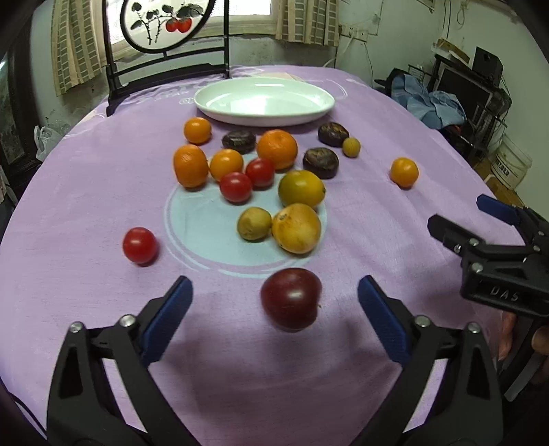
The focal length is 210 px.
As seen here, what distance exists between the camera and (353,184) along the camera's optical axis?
0.729ft

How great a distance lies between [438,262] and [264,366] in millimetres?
183

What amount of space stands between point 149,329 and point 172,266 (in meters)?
0.093

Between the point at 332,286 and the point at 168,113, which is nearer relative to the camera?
the point at 332,286

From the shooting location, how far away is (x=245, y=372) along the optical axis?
10.4 cm

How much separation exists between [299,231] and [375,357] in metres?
0.107

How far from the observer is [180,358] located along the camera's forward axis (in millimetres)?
104

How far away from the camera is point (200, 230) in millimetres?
175

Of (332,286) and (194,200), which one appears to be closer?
(332,286)

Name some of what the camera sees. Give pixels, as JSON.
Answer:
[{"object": "table", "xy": [86, 178]}]

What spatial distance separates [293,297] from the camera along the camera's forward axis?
11.0 cm

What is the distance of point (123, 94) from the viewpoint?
41.3 cm

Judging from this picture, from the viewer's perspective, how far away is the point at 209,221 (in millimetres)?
182

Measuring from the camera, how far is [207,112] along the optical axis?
268 mm

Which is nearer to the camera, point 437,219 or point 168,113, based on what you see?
point 437,219

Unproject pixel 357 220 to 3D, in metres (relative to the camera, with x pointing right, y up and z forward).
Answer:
(0.079, -0.003, 0.190)

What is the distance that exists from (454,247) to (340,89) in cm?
49.0

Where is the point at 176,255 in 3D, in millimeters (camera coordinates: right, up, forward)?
(-79, -31, 156)
